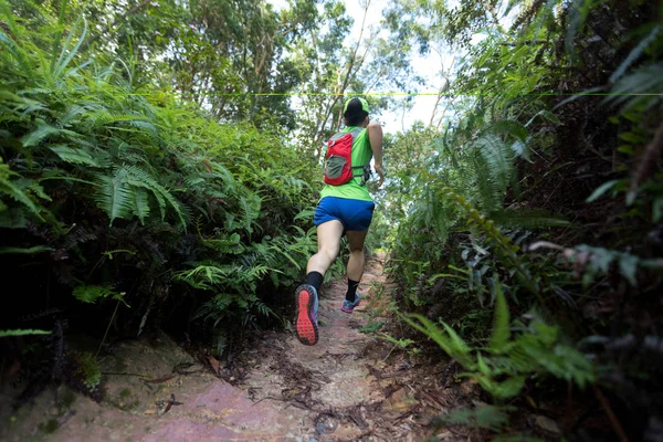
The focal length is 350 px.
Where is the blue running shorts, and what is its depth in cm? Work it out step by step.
Location: (345, 212)
Edges: (315, 210), (371, 214)
Apparent size = sqrt((371 - 315)^2 + (214 - 210)^2) = 56 px
Actual size: about 37.1 cm
Depth = focal length * actual size / apparent size = 350 * 37.1 / 56 = 231.9 cm
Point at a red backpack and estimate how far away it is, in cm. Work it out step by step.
Location: (341, 159)
Edges: (339, 185), (344, 132)
Apparent size = sqrt((344 - 339)^2 + (185 - 132)^2) = 53 px
Actual size: about 35.9 cm
Depth = focal length * actual size / apparent size = 350 * 35.9 / 53 = 237.1 cm
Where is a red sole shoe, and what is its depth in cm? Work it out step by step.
Location: (305, 318)
Edges: (303, 288), (307, 344)
Apparent size = sqrt((307 - 303)^2 + (344 - 288)^2) = 56 px
Actual size: about 29.2 cm
Depth = focal length * actual size / apparent size = 350 * 29.2 / 56 = 182.5 cm
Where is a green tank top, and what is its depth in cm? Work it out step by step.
Location: (357, 160)
Edges: (345, 197), (365, 129)
Apparent size = sqrt((365 - 345)^2 + (197 - 129)^2) = 71 px
Actual size: about 47.1 cm
Depth = focal length * actual size / apparent size = 350 * 47.1 / 71 = 232.2 cm
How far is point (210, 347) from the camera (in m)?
1.83
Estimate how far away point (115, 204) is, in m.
1.44
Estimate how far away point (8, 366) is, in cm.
115.9
